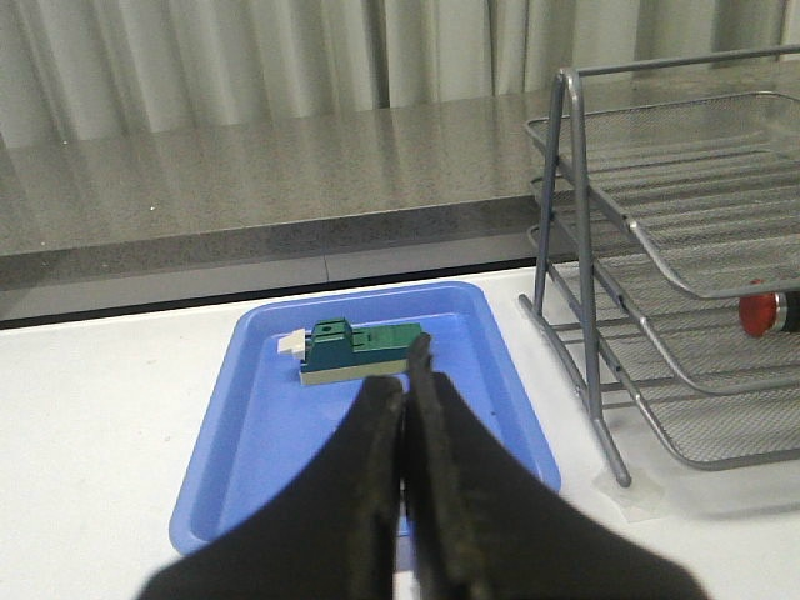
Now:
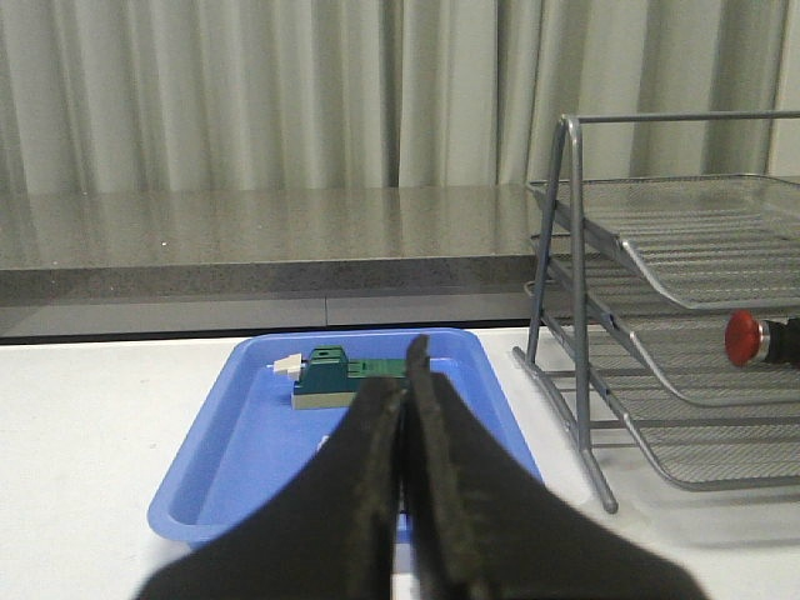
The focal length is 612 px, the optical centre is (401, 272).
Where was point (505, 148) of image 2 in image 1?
[501, 54]
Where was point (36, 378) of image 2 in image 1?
[44, 366]
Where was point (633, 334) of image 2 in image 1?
[643, 319]
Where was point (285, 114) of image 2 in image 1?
[262, 37]
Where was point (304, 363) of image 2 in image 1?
[308, 338]
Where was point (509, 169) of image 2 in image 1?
[506, 77]
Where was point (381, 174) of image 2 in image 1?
[371, 92]
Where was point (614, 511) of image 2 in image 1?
[627, 485]
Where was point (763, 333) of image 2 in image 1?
[779, 304]
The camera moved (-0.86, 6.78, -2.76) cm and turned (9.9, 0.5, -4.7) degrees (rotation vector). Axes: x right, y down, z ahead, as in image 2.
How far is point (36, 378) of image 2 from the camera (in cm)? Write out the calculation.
Same point in image 1: (44, 366)
Lens distortion: small
Corrected for the turn = (44, 366) rotated by (-9.9, -0.5, 4.7) degrees = (12, 447)
Parallax in y = 447 - 378 = 69 px
Pixels from centre = 447 - 272 = 175 px
Depth = (focal length × move down - pixels from centre × move ahead) / parallax = (612 × 6.78 - 175 × (-2.76)) / 69 = (4149.36 - (-483)) / 69 = 4632.36 / 69 = 67.1 cm
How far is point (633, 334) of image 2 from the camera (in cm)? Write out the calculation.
Same point in image 1: (643, 319)
Lens distortion: small
Corrected for the turn = (643, 319) rotated by (-9.9, -0.5, 4.7) degrees = (635, 448)
Parallax in y = 448 - 334 = 114 px
Pixels from centre = 448 - 272 = 176 px
Depth = (focal length × move down - pixels from centre × move ahead) / parallax = (612 × 6.78 - 176 × (-2.76)) / 114 = (4149.36 - (-485.76)) / 114 = 4635.12 / 114 = 40.7 cm
